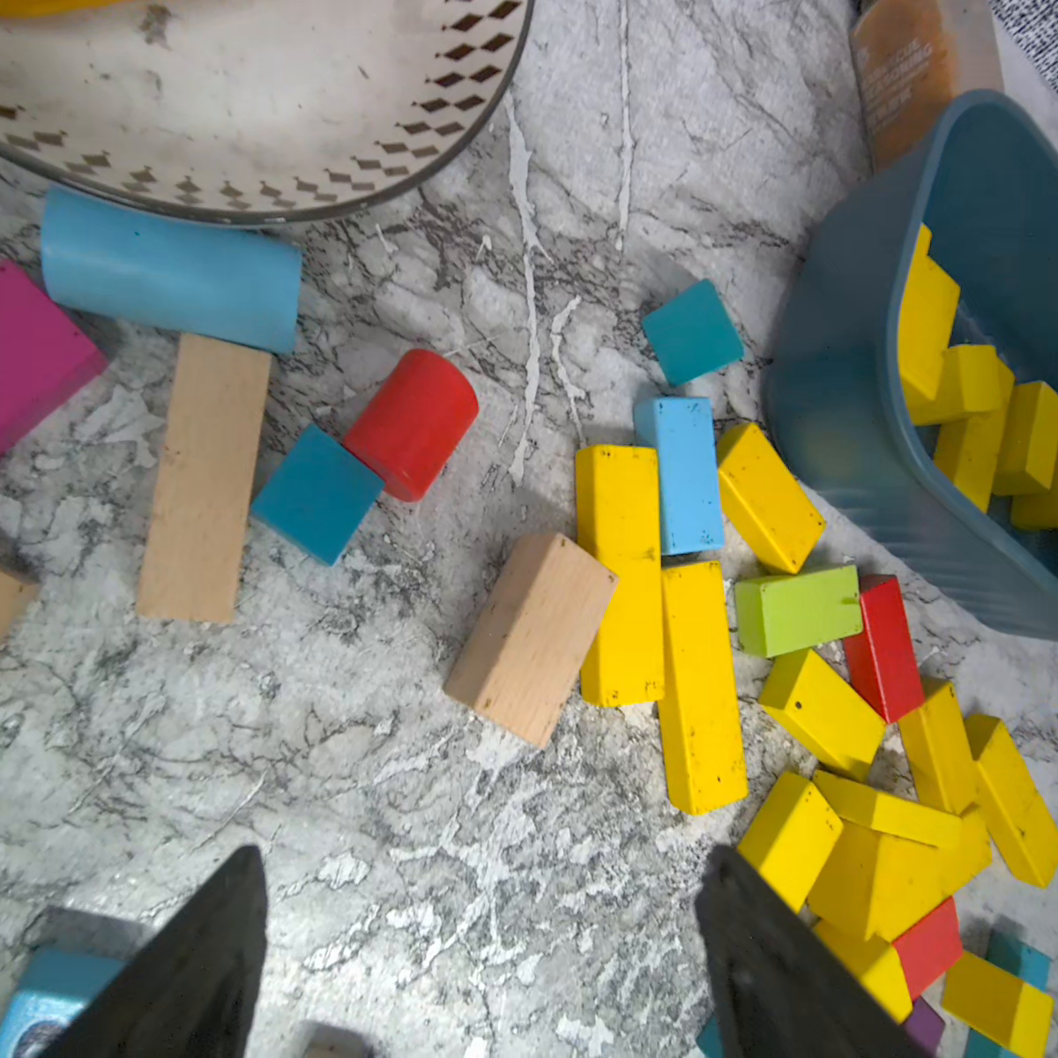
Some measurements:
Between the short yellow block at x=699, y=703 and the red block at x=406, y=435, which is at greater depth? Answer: the short yellow block
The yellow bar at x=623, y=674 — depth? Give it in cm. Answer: 21.4 cm
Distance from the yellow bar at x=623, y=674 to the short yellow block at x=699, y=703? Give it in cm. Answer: 3.7 cm
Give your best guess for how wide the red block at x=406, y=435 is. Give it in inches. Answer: 1.1 in
